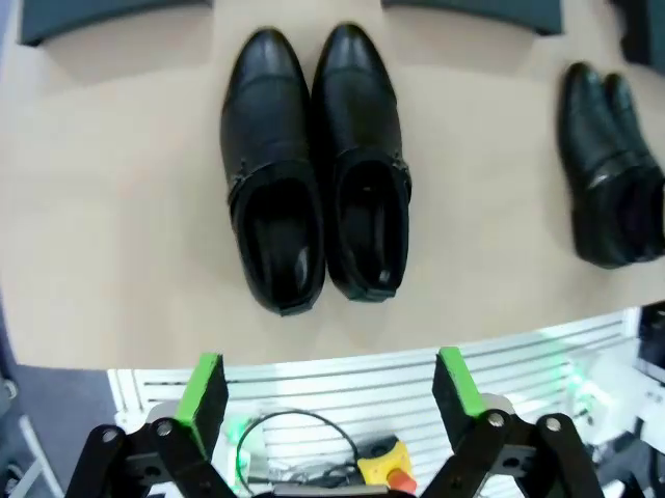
Prompt: Which is the far one, the spot at (561,147) or the spot at (37,460)?
Response: spot at (37,460)

Prompt: depth check: the spot at (100,365) vs the spot at (90,482), which is farther
Response: spot at (100,365)

Prompt: Could you check which is nearer to the camera, the spot at (600,374) or the spot at (101,292)?
Response: spot at (101,292)

Prompt: Would you say the spot at (48,272) sits under 80 cm away from the camera?
Response: Yes

